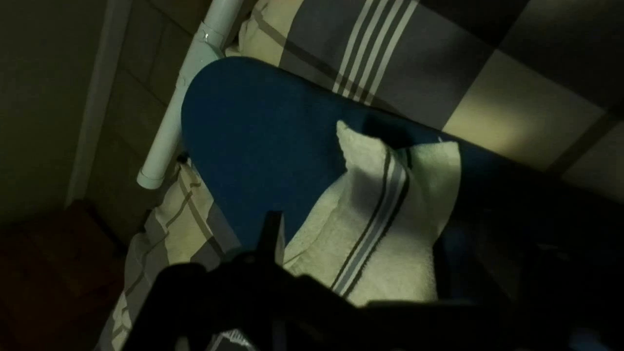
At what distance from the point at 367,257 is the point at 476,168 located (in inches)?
4.15

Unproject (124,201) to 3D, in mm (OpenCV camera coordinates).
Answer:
(-940, 114, 1772)

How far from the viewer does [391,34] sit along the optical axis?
0.262 metres

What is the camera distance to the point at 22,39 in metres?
1.251

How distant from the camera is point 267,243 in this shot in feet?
0.421

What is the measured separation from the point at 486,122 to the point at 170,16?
1393 millimetres

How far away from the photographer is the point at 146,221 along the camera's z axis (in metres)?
0.602

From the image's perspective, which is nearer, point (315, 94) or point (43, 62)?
point (315, 94)

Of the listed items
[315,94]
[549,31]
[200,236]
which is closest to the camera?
[549,31]

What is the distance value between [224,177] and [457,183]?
225 mm

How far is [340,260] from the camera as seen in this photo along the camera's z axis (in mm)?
297

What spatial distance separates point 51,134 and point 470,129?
5.939 ft

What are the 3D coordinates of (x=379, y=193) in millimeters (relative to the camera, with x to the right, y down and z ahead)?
(49, 12, 265)

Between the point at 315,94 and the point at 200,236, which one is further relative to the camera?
the point at 200,236

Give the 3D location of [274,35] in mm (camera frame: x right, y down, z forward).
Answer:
(-36, -129, 324)

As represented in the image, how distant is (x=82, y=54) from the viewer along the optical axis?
57.00 inches

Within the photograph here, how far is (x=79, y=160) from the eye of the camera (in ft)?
5.715

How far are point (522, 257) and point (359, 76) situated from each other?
0.640 ft

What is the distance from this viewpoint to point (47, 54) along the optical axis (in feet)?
4.413

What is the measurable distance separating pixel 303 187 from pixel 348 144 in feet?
0.221

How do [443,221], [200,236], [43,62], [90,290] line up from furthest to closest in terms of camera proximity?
1. [90,290]
2. [43,62]
3. [200,236]
4. [443,221]

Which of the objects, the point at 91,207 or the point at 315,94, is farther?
the point at 91,207

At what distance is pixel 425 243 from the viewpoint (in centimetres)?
26.2
